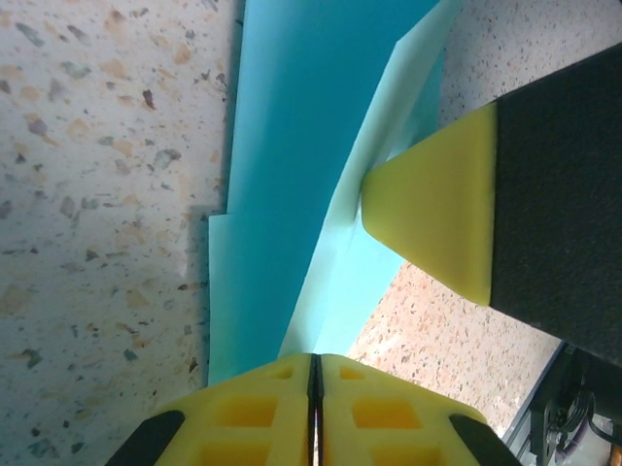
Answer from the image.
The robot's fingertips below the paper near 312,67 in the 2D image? yes
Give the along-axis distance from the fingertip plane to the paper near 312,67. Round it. roughly 0.04 m
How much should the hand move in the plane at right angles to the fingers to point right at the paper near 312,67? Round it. left: 0.00 m, then up: 0.07 m
